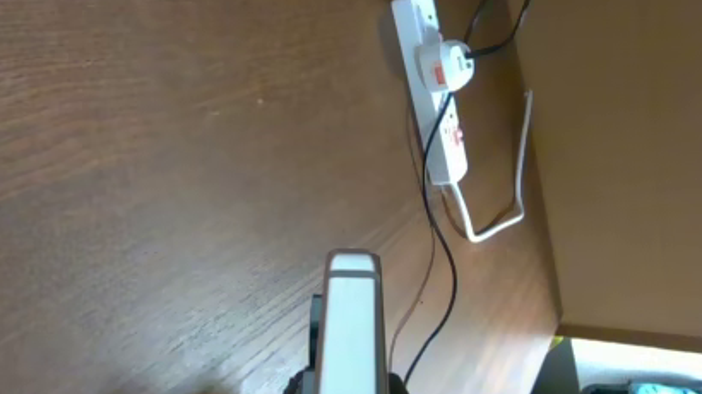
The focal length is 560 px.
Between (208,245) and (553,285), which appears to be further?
(553,285)

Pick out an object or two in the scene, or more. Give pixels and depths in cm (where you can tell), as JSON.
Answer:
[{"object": "table", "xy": [117, 153], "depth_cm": 30.7}, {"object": "thin black cable", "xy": [451, 259]}]

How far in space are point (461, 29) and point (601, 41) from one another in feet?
0.90

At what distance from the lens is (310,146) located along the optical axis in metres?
0.45

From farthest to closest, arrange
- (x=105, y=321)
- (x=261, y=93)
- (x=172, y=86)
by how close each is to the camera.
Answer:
(x=261, y=93)
(x=172, y=86)
(x=105, y=321)

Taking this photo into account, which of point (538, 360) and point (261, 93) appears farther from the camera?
point (538, 360)

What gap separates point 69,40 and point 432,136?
38.8cm

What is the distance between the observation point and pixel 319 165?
17.91 inches

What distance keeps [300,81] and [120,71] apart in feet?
0.53

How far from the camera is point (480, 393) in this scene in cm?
69.6

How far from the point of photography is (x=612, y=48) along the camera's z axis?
85.2cm

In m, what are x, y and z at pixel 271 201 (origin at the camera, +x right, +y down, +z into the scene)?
(-0.058, 0.003, 0.405)

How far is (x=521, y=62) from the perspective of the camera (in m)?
0.94

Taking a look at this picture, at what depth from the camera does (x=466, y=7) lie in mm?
757

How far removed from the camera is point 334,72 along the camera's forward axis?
484 millimetres

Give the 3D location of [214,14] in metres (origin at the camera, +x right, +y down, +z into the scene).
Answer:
(-0.091, -0.122, 0.376)

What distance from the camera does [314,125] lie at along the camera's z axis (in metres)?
0.46

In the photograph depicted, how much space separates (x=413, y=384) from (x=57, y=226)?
39.0cm
